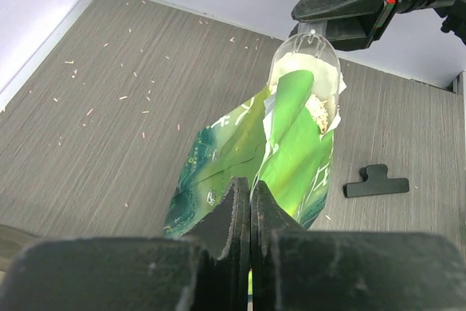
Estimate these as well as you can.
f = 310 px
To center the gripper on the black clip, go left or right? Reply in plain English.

Pretty sure it's right.

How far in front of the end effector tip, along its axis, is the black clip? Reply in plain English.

Approx. 16.9 cm.

